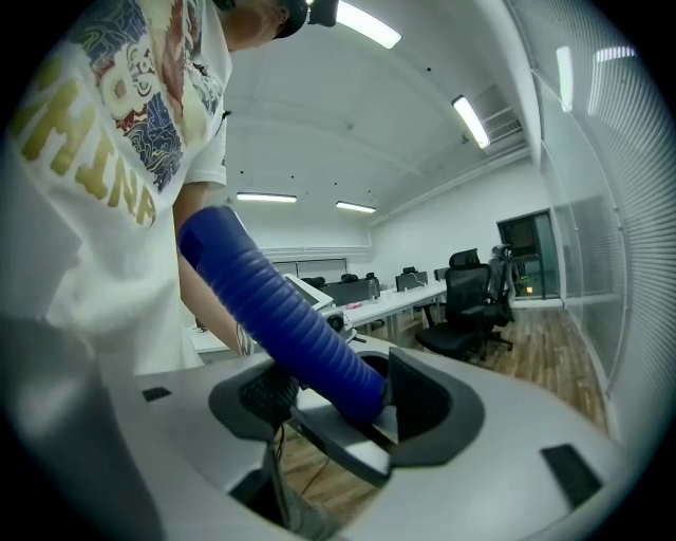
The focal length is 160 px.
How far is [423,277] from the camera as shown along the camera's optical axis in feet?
8.62

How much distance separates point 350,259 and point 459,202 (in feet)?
12.18

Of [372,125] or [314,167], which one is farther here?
[314,167]

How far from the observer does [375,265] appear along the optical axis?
18.524 ft

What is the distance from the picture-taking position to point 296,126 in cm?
196.0

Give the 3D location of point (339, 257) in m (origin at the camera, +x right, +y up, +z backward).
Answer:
(-0.068, 0.490, -5.315)

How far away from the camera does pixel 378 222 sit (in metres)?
5.22

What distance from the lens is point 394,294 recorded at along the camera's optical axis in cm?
211.9

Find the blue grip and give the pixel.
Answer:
(277, 310)

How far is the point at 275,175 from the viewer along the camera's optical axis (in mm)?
3077

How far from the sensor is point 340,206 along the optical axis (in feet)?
12.28

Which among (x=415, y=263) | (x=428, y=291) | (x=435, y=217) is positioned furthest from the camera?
(x=415, y=263)

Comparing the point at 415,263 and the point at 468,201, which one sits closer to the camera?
the point at 468,201

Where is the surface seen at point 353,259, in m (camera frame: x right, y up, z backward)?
(0.414, 0.443, -5.620)

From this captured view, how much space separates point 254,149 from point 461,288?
12.182 ft

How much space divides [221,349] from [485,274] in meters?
2.06

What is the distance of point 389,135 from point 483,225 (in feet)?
8.83

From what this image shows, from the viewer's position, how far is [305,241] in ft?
15.07
